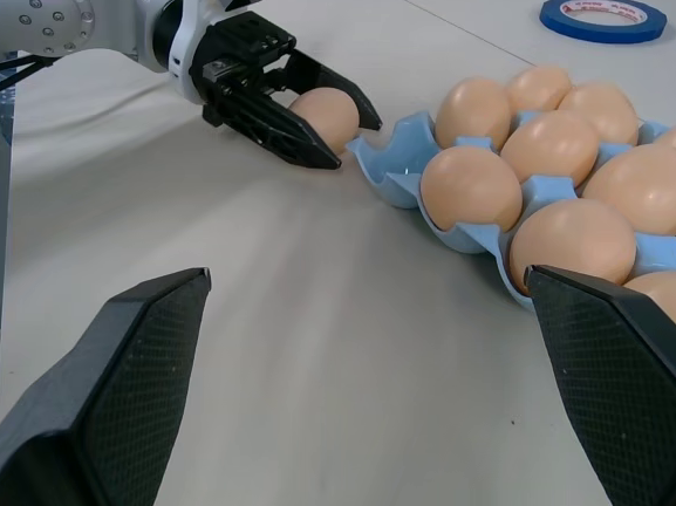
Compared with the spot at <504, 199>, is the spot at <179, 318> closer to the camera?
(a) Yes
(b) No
(a) Yes
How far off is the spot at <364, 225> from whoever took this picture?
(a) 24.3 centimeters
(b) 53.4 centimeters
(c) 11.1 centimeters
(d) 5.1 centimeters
(a) 24.3 centimeters
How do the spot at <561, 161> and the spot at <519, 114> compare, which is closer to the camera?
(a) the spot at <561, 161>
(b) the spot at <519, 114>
(a) the spot at <561, 161>
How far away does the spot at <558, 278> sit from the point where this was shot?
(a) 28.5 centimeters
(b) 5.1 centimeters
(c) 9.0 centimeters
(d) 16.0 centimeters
(c) 9.0 centimeters
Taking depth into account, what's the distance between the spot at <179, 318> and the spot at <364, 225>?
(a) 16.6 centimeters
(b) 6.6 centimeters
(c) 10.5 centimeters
(a) 16.6 centimeters
